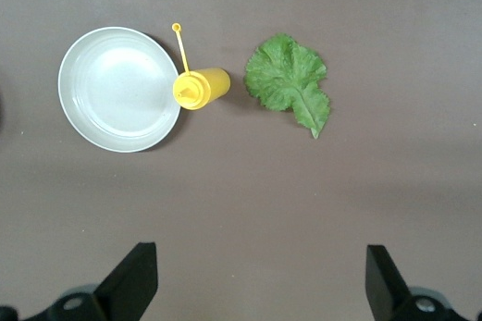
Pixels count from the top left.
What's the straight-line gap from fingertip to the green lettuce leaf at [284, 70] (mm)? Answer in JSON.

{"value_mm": 419}

